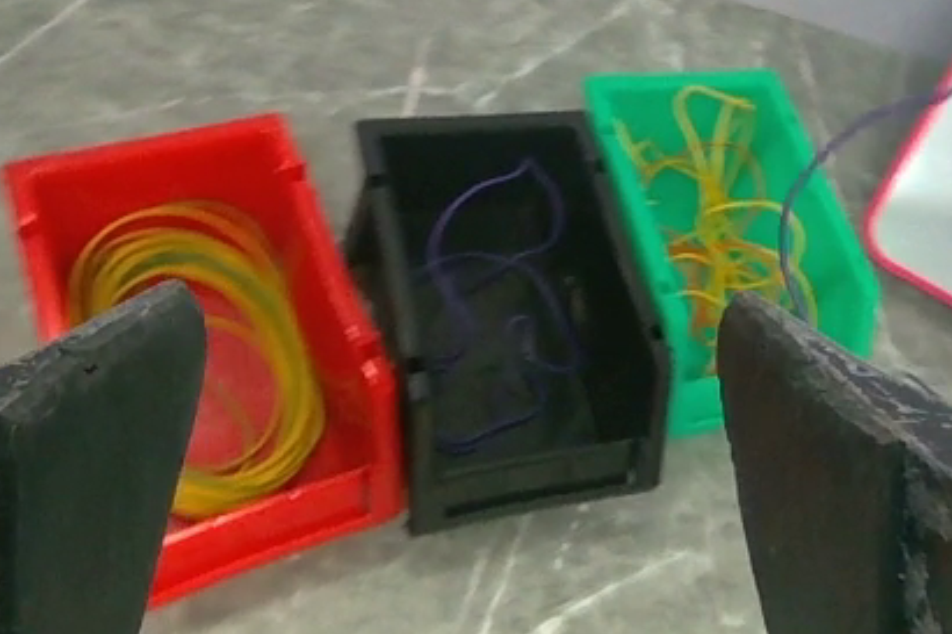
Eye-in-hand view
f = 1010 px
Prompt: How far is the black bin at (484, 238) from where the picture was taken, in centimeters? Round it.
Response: 54cm

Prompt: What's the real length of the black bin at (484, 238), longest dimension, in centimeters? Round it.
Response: 18cm

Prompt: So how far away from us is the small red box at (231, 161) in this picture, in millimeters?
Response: 455mm

